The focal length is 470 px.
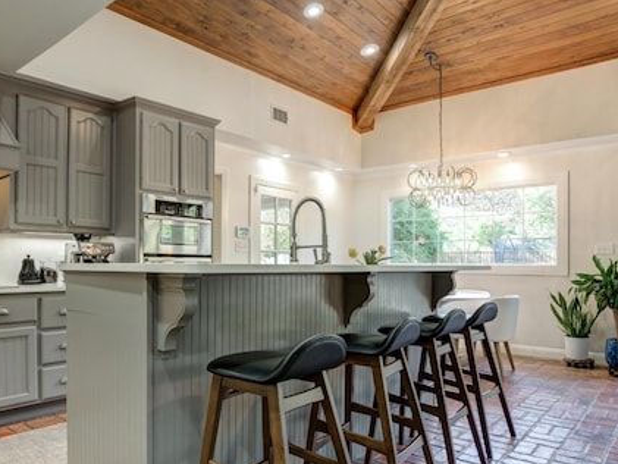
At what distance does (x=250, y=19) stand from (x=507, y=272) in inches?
167

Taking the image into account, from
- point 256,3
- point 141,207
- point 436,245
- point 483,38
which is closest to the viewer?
point 141,207

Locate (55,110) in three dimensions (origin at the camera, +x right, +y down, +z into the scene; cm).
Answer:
(-200, -95, 361)

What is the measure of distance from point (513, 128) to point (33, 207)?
5327mm

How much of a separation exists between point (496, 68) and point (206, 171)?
3802 millimetres

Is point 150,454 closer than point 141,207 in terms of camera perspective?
Yes

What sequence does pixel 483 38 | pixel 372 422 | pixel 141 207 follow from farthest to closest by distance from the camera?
pixel 483 38 > pixel 141 207 > pixel 372 422

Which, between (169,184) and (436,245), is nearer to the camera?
(169,184)

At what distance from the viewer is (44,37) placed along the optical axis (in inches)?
113

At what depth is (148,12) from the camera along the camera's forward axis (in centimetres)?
426

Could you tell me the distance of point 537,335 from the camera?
5.89 meters

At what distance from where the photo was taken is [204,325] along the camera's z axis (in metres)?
1.82

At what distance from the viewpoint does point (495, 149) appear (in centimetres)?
613

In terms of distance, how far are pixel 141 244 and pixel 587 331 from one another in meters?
4.81

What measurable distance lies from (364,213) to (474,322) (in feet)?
14.9

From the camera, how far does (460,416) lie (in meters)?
2.52

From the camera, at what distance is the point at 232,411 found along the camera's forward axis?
1903mm

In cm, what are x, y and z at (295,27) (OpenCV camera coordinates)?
(-16, -213, 511)

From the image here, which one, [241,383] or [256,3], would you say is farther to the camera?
[256,3]

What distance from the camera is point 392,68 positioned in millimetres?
5895

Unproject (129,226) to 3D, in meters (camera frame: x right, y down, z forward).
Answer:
(-1.50, -0.04, 3.83)

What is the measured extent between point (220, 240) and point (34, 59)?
2584 millimetres

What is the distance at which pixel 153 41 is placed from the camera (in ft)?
14.4
